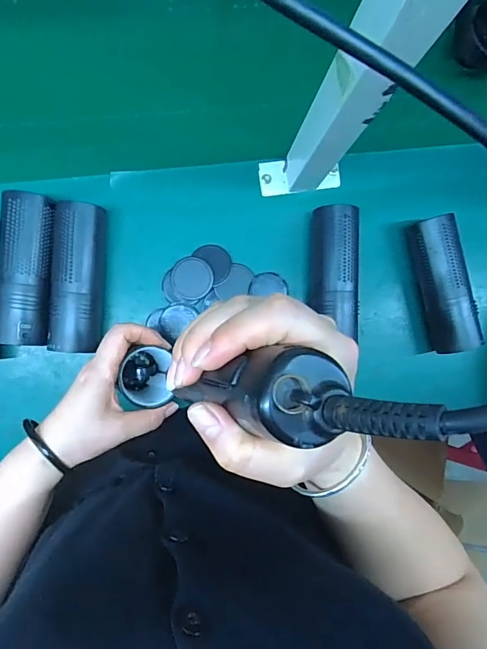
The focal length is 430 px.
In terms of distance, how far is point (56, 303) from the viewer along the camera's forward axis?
1.534 feet

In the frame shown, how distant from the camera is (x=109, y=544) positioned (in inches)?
9.11

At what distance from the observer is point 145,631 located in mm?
172

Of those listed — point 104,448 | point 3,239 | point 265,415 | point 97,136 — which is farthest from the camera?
point 97,136

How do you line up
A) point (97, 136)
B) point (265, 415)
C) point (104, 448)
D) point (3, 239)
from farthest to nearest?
1. point (97, 136)
2. point (3, 239)
3. point (104, 448)
4. point (265, 415)

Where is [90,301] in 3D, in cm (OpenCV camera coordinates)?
(-17.0, -2.5, 48.0)

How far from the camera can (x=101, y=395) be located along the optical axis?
34.2 centimetres

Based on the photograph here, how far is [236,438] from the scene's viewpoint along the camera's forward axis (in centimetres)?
17.3

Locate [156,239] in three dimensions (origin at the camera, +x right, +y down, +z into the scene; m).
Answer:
(-0.106, -0.103, 0.532)

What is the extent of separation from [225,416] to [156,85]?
529 millimetres

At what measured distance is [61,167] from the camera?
593mm

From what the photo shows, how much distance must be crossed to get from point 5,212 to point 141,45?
270 mm

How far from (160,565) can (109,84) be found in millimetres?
566

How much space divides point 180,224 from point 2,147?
0.261 meters

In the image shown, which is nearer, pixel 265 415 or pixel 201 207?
pixel 265 415

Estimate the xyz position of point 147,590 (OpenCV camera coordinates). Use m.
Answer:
(-0.044, 0.123, 0.190)

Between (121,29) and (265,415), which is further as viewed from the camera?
(121,29)

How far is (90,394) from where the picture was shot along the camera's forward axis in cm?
34.2

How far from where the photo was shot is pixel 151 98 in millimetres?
572

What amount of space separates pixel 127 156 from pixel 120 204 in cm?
11.5

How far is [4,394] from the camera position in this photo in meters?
0.508

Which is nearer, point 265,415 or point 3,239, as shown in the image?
point 265,415

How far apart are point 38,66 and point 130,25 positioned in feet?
0.403
